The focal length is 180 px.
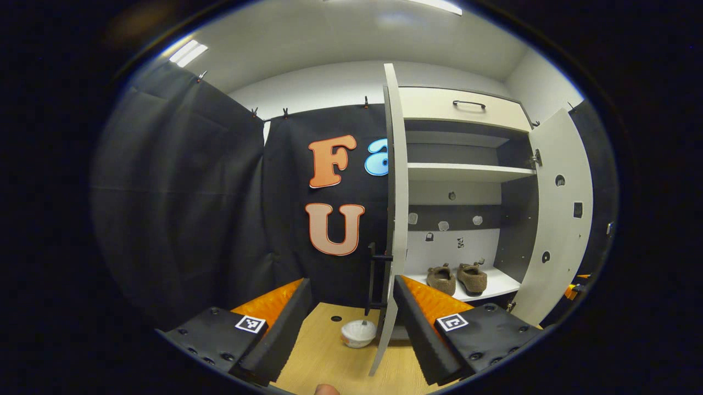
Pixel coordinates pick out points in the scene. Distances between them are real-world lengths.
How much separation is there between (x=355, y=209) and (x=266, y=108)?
1230mm

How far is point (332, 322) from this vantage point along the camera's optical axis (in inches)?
25.39

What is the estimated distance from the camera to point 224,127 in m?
0.699

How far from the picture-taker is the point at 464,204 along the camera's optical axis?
591mm

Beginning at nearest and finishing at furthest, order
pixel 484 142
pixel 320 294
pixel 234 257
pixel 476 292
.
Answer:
pixel 476 292 → pixel 484 142 → pixel 234 257 → pixel 320 294

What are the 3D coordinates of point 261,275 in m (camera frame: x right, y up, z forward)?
(-0.476, -0.456, 0.773)

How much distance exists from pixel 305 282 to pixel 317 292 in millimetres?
886

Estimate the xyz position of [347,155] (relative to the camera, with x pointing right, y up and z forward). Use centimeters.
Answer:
(-1.8, 26.6, 88.1)

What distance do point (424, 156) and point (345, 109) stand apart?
63.6 cm

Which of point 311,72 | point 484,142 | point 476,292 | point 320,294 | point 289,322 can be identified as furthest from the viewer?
point 311,72

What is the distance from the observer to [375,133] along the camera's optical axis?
885 millimetres

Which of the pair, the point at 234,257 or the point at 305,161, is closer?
the point at 234,257

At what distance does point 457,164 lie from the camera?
41.1cm

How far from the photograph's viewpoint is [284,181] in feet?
3.113

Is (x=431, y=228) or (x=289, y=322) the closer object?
(x=289, y=322)

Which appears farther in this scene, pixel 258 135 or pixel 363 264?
pixel 258 135

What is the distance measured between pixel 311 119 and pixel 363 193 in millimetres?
665

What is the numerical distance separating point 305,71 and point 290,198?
55.10 inches

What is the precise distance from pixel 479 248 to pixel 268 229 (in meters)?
1.041

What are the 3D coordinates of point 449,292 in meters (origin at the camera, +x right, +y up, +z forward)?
(0.279, -0.295, 0.374)

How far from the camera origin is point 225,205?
675 millimetres

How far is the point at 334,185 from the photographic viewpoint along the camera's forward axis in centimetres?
87.3

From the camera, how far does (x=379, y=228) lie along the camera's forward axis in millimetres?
785
